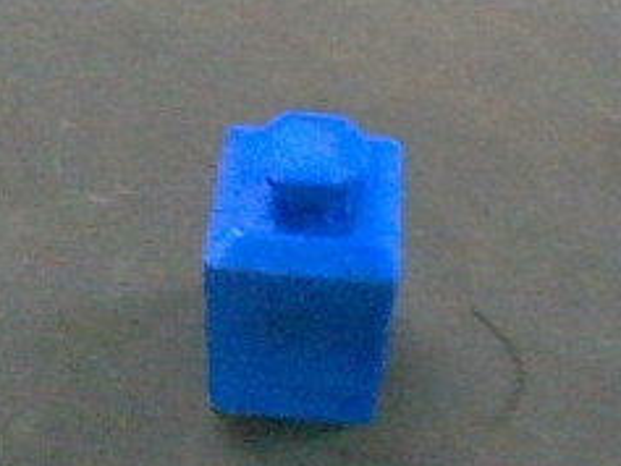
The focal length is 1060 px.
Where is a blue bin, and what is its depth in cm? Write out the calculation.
Location: (305, 215)
Endpoints: (204, 260), (400, 273)
Apparent size = sqrt((400 - 204)^2 + (273 - 260)^2) = 196 px
Physical size ≈ 4.6 cm
Depth = focal length * physical size / apparent size = 1060 * 4.6 / 196 = 24.9 cm
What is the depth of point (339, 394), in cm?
28.1
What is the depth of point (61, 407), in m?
0.294
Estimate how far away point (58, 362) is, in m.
0.305
